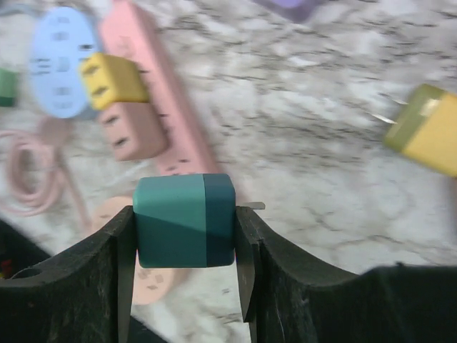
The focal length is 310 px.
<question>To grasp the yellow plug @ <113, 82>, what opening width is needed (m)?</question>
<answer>Roughly 0.045 meters.</answer>
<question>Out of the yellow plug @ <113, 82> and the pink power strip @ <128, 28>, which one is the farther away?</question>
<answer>The pink power strip is further away.</answer>
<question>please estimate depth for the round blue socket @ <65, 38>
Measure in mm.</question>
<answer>The camera is 300 millimeters from the round blue socket @ <65, 38>.</answer>
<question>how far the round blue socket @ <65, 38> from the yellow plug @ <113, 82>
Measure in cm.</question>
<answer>Close to 12.0 centimeters.</answer>
